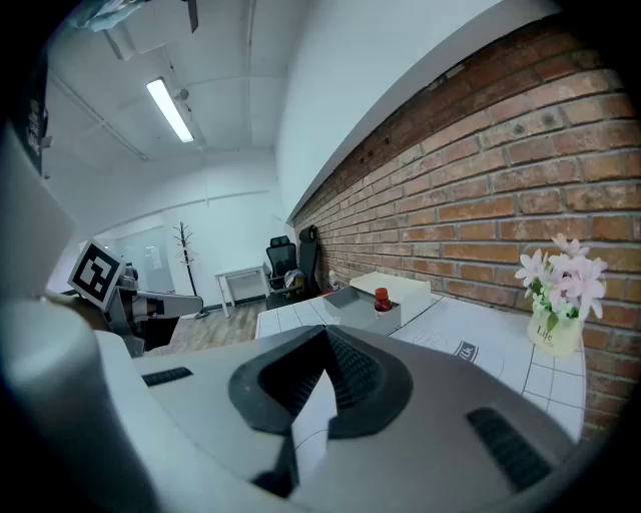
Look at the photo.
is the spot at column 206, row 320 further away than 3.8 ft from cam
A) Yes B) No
A) Yes
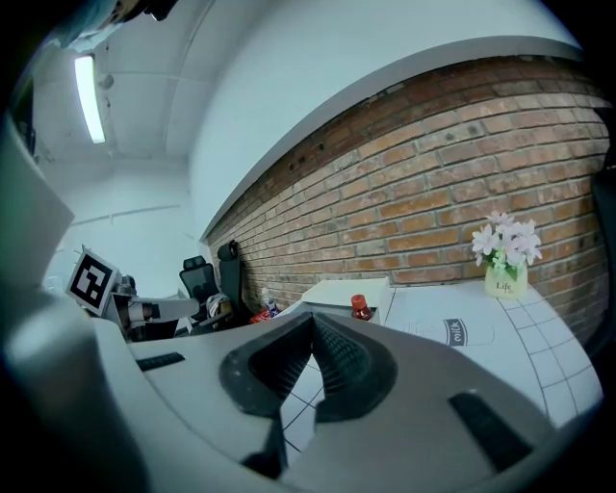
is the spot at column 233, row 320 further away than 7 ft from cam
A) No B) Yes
A) No
